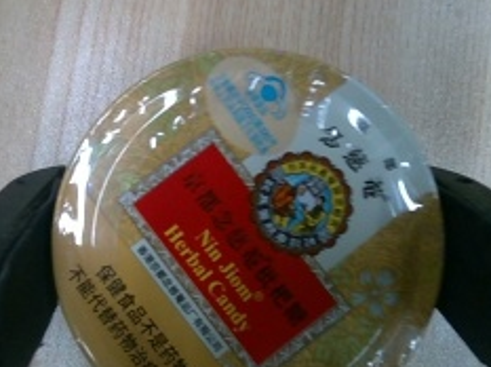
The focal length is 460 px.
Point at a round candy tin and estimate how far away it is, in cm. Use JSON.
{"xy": [247, 224], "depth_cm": 7.3}
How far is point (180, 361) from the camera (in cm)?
7.3
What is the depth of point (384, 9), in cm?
10.6
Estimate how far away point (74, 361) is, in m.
0.104
